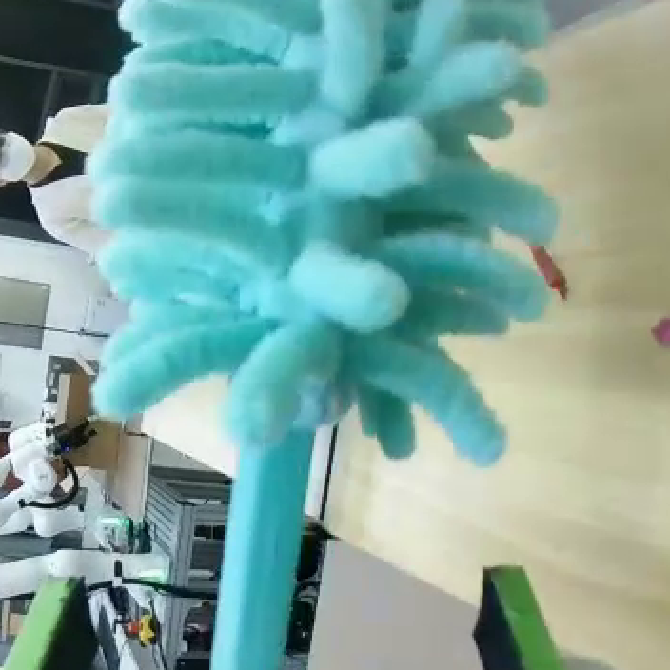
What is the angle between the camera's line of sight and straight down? 62°.
